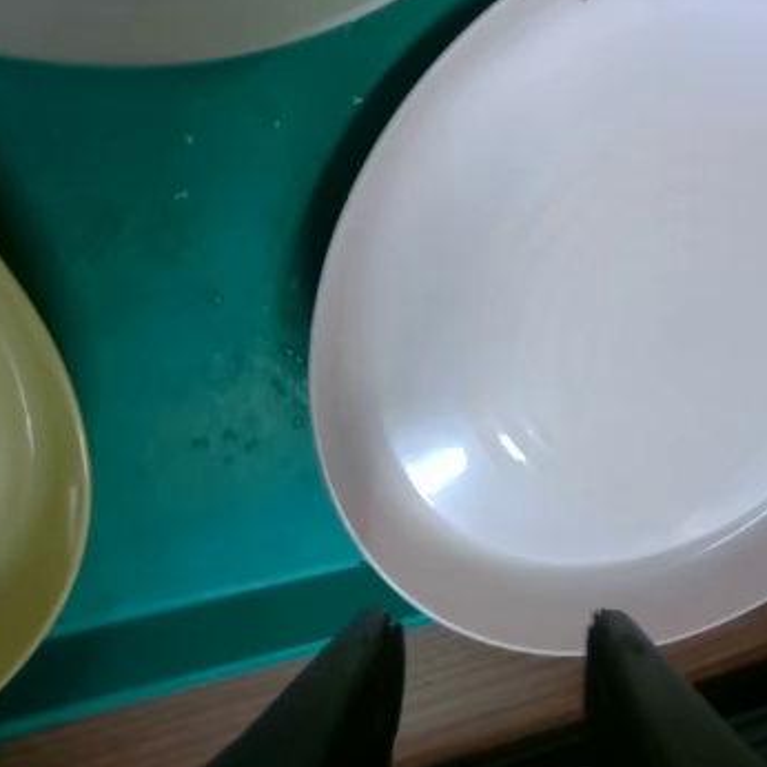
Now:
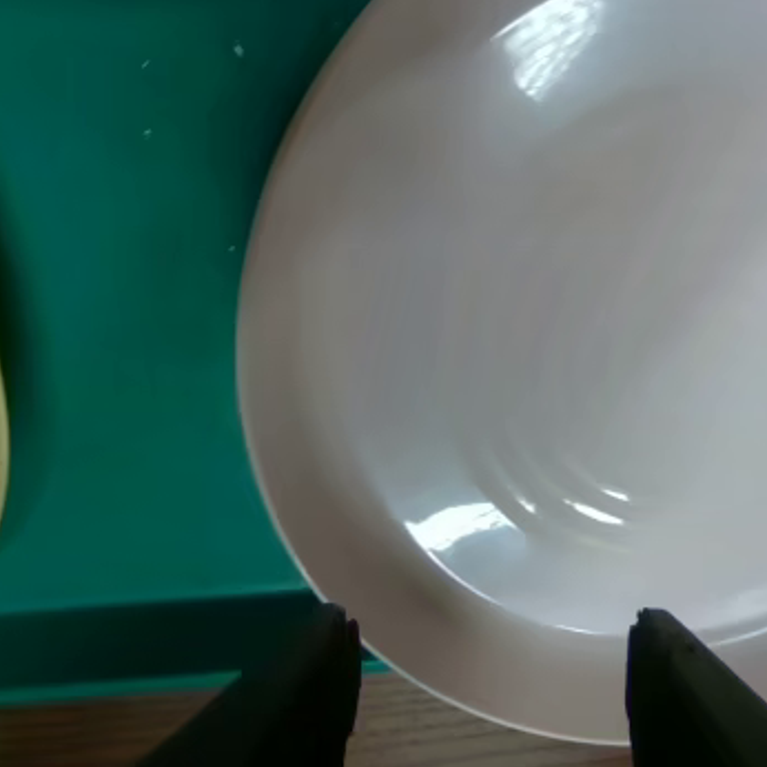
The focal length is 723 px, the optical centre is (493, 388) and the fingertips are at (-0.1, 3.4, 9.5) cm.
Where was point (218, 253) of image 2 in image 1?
[257, 292]
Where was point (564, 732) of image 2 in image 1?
[560, 647]
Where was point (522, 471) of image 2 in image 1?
[516, 429]
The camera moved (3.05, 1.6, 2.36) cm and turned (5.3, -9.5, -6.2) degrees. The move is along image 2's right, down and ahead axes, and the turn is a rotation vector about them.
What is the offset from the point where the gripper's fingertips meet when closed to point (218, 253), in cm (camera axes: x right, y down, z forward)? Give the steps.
Match in image 1: (257, 292)
Lens distortion: small
With the camera's turn undone = (257, 292) rotated by (-5.3, 9.5, 6.2) degrees = (393, 344)
Shift in x = 393 - 218 = 175 px
Pixels from centre = 393 - 493 = -100 px
Depth = (focal length × move right - pixels from centre × move ahead) / shift = (723 × 3.05 - (-100) × 2.36) / 175 = (2205.15 - (-236)) / 175 = 2441.15 / 175 = 13.9 cm
Right of the camera = (x - centre x) × depth / focal length = (218 - 493) × 13.9 / 723 = -5.3 cm
Down from the camera = (y - centre y) × depth / focal length = (253 - 388) × 13.9 / 723 = -2.6 cm
Offset = (right, down, depth) - fingertips = (-5.3, -2.6, 13.9) - (-0.1, 3.4, 9.5) = (-5.2, -6.0, 4.4) cm
Would closing now pinch that exact spot? no
